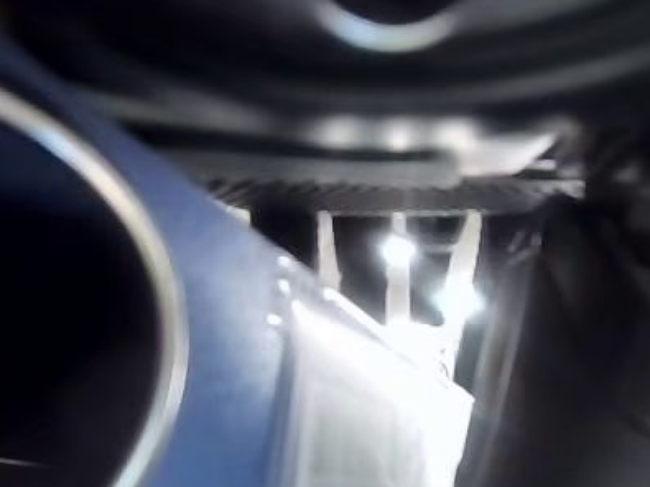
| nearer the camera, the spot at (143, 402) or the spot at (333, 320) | spot at (143, 402) |
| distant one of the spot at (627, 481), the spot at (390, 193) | spot at (390, 193) |
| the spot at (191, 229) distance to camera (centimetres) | 5 |
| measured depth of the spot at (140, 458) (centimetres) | 5 |
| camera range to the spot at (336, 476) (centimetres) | 7 |
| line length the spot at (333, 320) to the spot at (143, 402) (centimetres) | 3 |
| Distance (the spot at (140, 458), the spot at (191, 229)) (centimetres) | 2 |
